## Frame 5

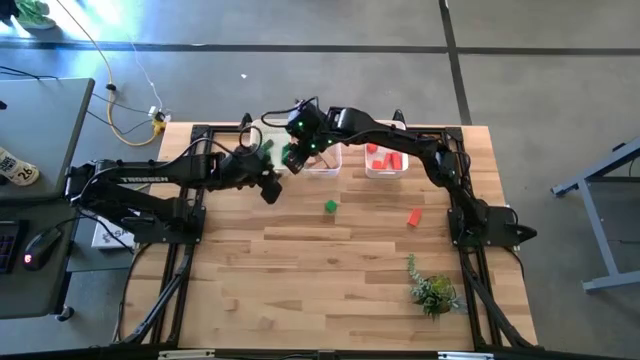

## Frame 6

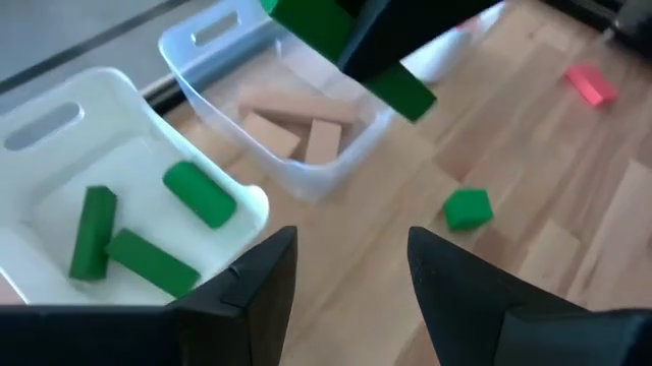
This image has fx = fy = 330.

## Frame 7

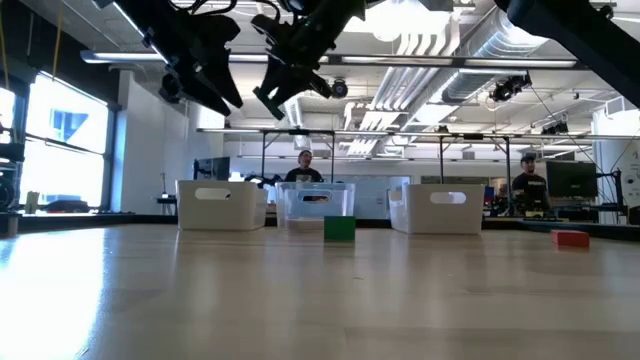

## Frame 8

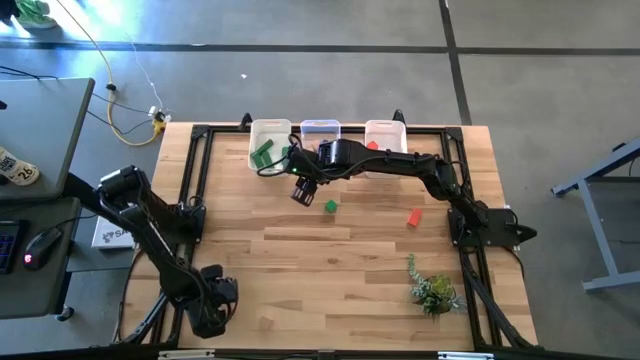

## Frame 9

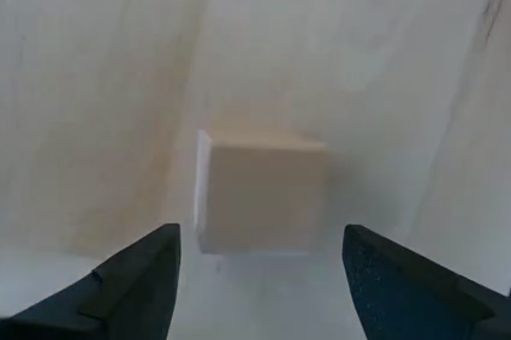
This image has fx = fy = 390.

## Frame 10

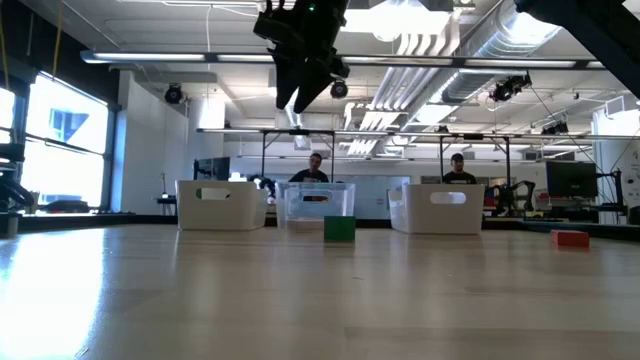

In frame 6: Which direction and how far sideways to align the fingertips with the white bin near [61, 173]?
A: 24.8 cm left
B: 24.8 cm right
A: 24.8 cm left

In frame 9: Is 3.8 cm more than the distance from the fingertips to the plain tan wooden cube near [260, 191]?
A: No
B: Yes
B: Yes

